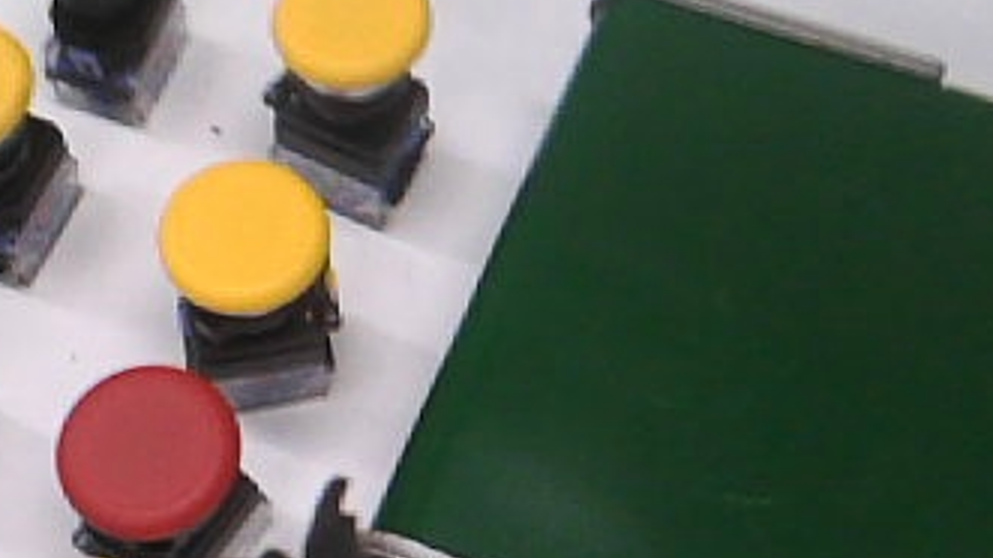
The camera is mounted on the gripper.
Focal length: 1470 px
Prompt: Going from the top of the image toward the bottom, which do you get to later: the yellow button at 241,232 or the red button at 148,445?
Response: The red button

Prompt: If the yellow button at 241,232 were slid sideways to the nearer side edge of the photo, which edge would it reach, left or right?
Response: Left

